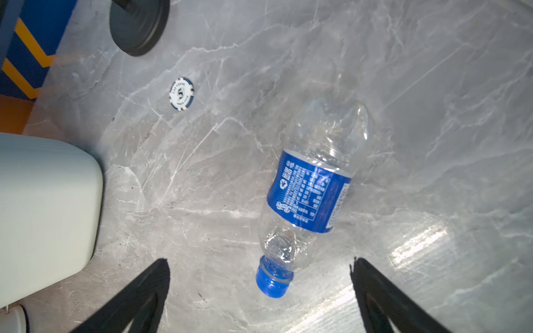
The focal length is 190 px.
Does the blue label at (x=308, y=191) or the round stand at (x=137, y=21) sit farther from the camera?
The round stand lies farther out.
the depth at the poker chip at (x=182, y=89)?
Somewhere near 9.6 in.
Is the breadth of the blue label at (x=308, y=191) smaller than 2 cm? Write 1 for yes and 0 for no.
0
